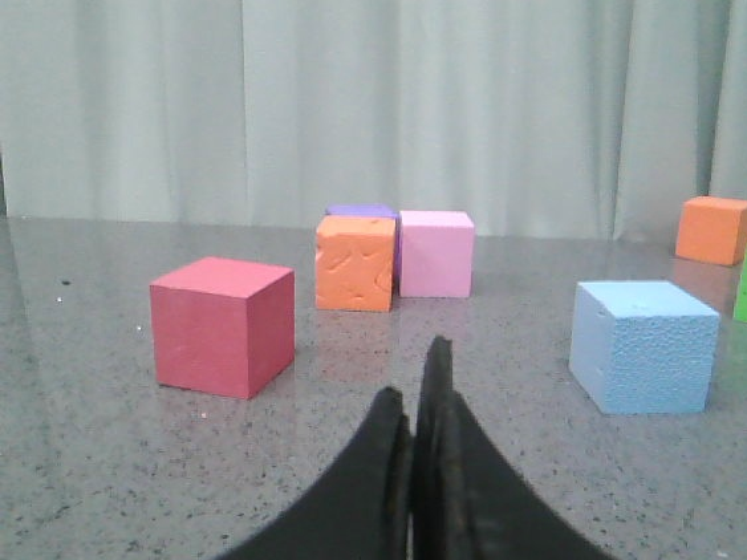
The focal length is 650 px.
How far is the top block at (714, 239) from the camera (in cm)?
70.0
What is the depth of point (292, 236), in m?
0.74
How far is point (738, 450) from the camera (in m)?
0.34
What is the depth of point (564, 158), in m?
0.77
